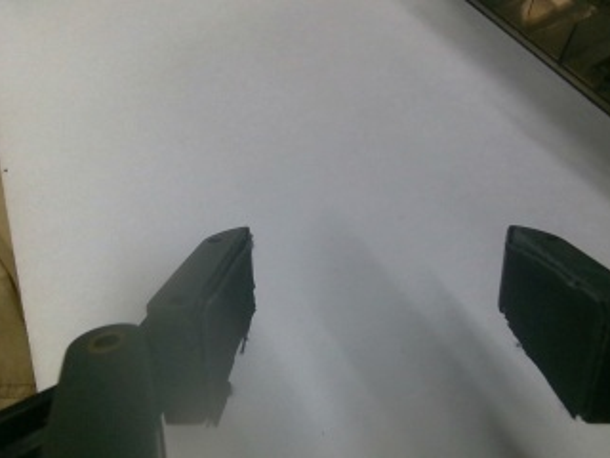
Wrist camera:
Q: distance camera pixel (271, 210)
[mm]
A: 157 mm
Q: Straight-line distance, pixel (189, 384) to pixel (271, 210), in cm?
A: 9.7 cm
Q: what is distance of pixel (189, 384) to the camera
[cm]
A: 6.6 cm
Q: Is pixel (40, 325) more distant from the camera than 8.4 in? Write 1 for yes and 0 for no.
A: 0
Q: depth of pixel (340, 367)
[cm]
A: 12.6 cm
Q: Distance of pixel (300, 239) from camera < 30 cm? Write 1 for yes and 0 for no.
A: 1
